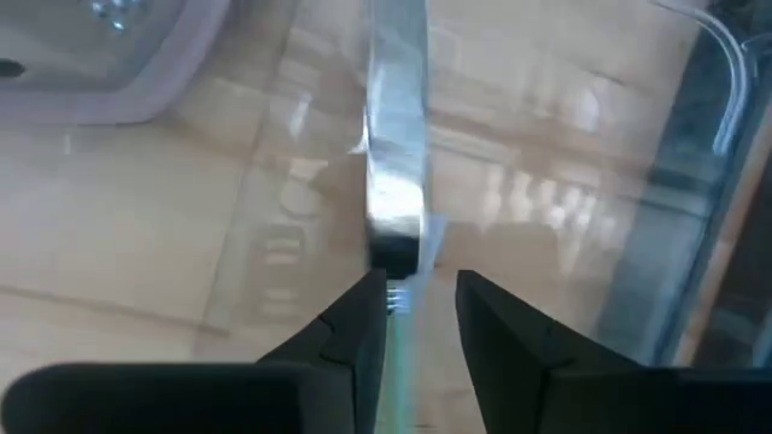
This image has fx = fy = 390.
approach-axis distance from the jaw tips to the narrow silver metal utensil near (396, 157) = 1.6 centimeters.
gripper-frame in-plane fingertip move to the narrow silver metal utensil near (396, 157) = 0.8 centimeters to the left; 3.3 centimeters up.
